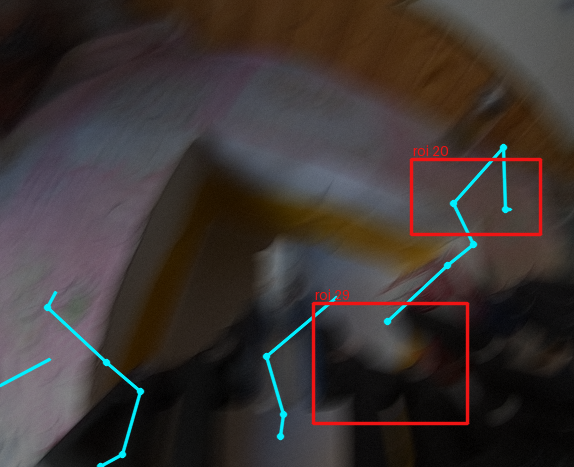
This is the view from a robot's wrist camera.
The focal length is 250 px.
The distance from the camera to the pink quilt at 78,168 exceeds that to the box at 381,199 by 7.4 cm.
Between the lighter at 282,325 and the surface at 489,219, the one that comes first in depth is the lighter at 282,325.
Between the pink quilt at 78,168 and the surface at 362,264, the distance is 37.6 cm.
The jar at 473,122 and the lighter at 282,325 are 50.3 cm apart.
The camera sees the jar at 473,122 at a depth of 35.1 cm.
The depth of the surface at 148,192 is 25.1 cm.
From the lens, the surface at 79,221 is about 21.5 cm away.
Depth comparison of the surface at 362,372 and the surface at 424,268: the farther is the surface at 424,268.
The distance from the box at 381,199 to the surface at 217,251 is 15.5 cm.
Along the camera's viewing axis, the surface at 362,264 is 26.3 cm out.
